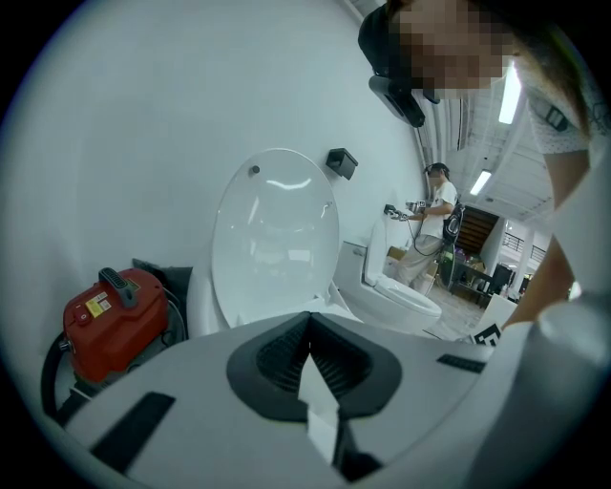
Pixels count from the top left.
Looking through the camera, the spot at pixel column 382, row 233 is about 95.6 cm away.
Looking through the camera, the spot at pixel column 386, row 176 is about 133.0 cm away.
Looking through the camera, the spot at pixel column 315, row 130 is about 65.3 cm away.
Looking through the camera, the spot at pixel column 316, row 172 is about 38.2 cm away.
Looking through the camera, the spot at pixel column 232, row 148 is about 45.8 cm away.
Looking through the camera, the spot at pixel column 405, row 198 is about 196.2 cm away.
